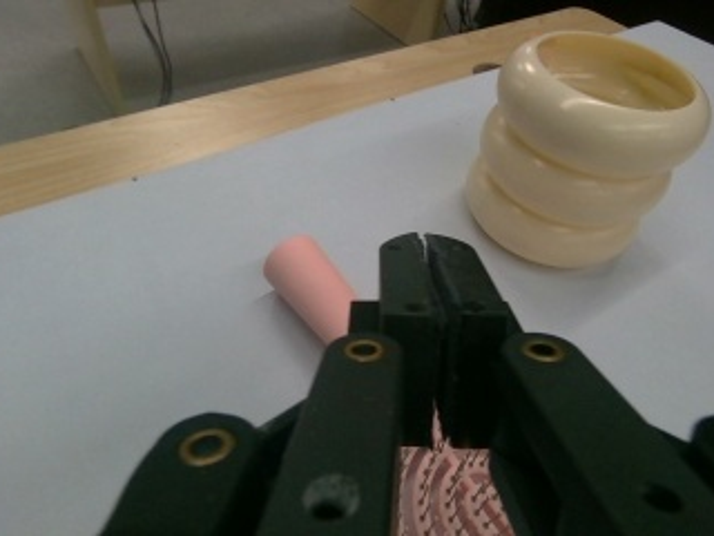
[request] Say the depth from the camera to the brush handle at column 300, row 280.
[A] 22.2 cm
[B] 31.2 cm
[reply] A
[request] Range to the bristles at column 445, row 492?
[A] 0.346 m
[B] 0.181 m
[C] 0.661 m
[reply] B
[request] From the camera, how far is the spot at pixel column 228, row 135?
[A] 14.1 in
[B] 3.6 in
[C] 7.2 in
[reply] A
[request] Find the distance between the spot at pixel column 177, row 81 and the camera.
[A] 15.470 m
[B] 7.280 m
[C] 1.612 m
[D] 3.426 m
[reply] C
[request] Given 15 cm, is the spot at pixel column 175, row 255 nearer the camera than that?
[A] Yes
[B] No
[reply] B
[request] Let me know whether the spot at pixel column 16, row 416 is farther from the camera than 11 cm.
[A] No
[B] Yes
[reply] B
